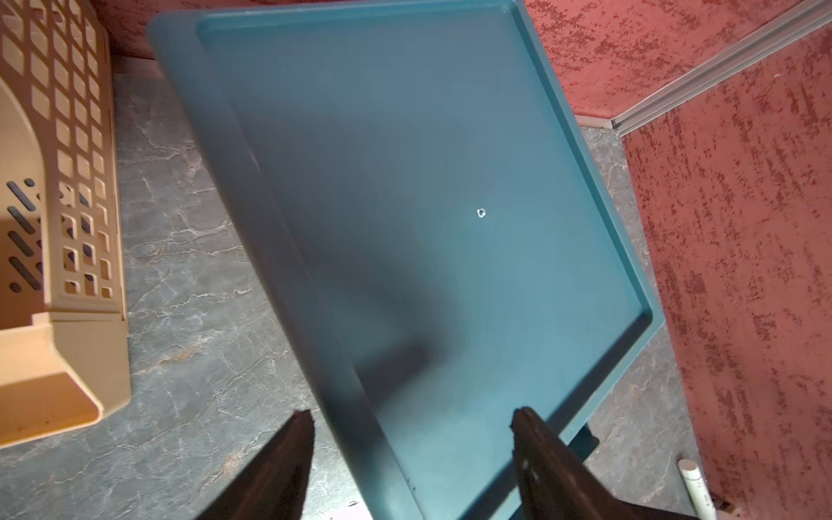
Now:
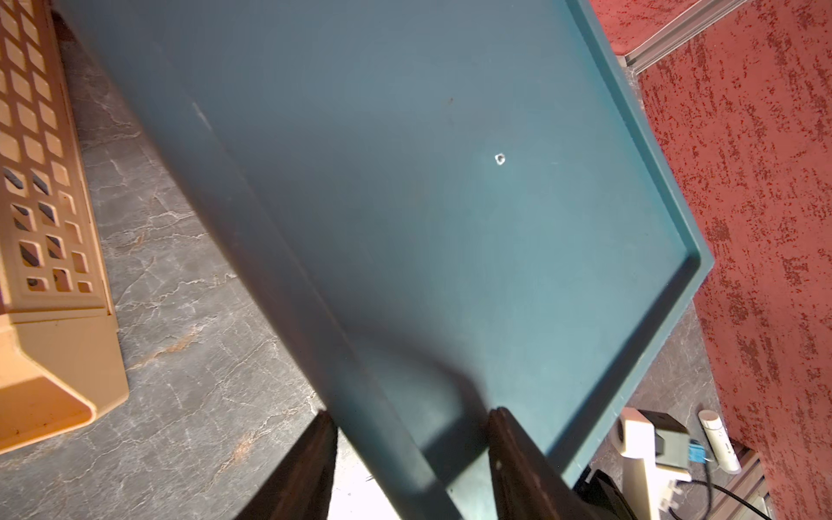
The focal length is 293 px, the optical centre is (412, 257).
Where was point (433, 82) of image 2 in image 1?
[441, 154]
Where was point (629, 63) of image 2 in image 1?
[615, 126]
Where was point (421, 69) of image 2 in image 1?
[432, 143]
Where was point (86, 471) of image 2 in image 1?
[77, 474]
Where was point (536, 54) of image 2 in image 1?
[524, 134]
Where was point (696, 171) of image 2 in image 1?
[674, 227]
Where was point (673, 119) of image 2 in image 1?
[654, 179]
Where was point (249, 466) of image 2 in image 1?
hidden
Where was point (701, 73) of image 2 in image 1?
[677, 141]
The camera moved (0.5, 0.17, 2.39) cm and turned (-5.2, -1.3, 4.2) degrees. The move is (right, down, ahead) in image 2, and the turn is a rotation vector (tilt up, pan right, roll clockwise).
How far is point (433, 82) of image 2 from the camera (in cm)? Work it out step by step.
Match in image 1: (441, 154)
Lens distortion: small, but non-square pixels can throw off triangulation
Estimated depth ≈ 10.6 cm
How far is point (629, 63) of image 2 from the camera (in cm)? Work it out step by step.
Match in image 1: (615, 126)
Lens distortion: small, but non-square pixels can throw off triangulation
Estimated depth ≈ 58.0 cm
